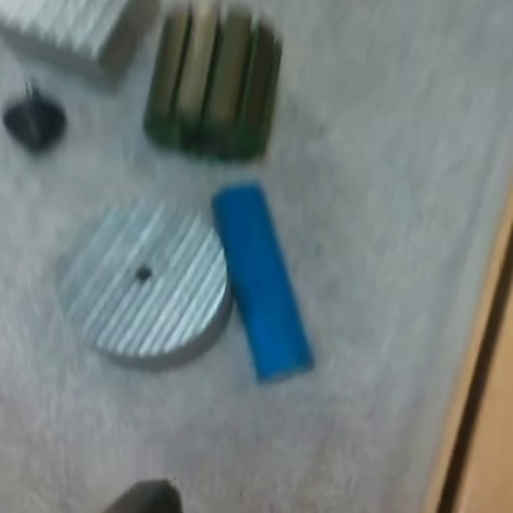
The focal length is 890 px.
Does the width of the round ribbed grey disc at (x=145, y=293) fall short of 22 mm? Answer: No.
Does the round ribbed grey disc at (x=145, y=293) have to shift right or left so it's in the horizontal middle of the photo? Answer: Right.
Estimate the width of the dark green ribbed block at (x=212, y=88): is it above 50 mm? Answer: No.
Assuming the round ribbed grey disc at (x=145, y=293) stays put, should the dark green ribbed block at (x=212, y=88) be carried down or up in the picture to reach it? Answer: Down.
